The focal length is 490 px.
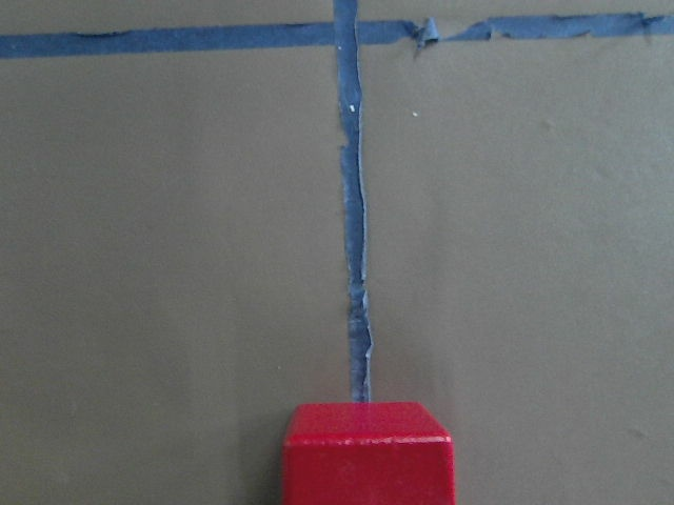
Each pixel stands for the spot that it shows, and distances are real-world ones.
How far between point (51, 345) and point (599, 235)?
8.70 inches

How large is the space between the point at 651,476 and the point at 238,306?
17.4cm

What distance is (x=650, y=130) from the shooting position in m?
0.202

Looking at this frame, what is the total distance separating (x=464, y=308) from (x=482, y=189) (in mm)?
49

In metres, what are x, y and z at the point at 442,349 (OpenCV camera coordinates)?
(0.041, 0.037, 0.192)

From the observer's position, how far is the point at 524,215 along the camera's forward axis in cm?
19.8

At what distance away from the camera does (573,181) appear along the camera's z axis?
0.199 metres

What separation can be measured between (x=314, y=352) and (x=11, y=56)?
174 mm

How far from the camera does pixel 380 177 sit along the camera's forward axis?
198mm

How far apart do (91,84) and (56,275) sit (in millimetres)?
79

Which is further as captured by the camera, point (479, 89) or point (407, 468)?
point (479, 89)

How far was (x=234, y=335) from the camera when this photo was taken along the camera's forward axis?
0.627ft

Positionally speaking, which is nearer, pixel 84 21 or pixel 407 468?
pixel 407 468

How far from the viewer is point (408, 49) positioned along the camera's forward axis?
20.3 centimetres

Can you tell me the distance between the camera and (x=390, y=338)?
0.192 m

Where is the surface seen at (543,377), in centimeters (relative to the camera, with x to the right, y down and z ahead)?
(8.1, 4.8, 19.2)

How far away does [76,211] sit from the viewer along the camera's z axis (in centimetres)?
19.5

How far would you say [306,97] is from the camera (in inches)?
7.90

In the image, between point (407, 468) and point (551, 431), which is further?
point (551, 431)

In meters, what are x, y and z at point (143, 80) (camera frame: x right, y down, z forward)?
(-0.079, -0.072, 0.200)

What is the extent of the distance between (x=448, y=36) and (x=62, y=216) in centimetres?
17.3
